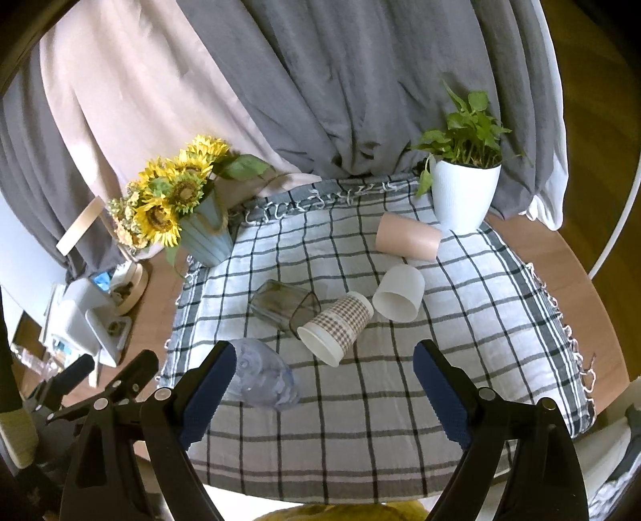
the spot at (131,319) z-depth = 0.48 m.
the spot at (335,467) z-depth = 0.23 m.
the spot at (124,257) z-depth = 0.63 m.
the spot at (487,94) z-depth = 0.28 m.
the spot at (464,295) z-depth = 0.34 m.
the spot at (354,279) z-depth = 0.42 m.
